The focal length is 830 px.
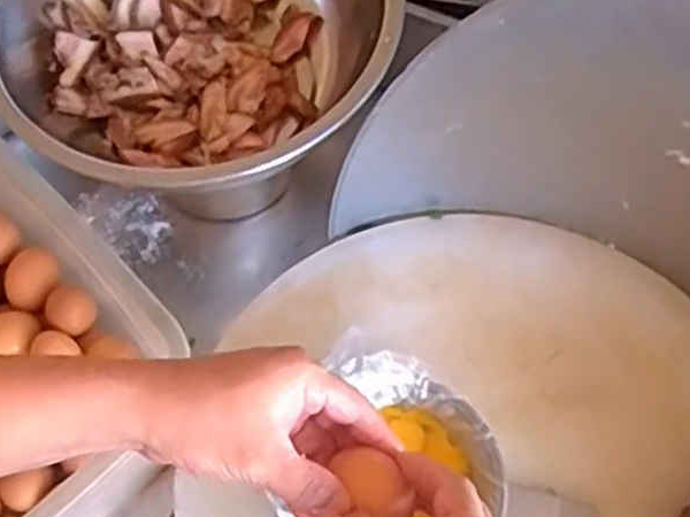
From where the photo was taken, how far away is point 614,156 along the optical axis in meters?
0.657

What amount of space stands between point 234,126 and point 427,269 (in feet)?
0.661

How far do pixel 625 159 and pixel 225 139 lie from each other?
0.309 meters

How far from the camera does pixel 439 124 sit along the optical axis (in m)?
0.663

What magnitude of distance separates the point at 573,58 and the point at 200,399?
1.148ft

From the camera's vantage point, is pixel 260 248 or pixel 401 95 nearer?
pixel 401 95

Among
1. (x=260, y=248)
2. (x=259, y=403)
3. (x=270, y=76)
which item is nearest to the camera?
(x=259, y=403)

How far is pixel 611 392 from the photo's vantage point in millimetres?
676

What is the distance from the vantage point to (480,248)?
734 mm

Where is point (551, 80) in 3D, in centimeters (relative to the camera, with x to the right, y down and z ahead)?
(14.0, -12.1, 60.6)

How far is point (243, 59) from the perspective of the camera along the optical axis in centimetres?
70.7

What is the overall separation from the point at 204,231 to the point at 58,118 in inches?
6.80

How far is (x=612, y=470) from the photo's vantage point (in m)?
0.648

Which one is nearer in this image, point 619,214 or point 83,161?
point 83,161

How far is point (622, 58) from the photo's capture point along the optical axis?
0.571 meters

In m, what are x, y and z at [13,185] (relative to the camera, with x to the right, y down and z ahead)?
(-0.284, -0.062, 0.693)

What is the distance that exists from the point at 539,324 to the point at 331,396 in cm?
31.8

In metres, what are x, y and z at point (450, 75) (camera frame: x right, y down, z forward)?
(0.072, -0.128, 0.614)

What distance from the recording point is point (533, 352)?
69.0 centimetres

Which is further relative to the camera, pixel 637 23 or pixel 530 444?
pixel 530 444

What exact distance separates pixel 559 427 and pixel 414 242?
19.5 centimetres

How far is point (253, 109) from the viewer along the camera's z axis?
2.281 feet

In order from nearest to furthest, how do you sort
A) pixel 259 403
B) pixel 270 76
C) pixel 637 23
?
pixel 259 403, pixel 637 23, pixel 270 76
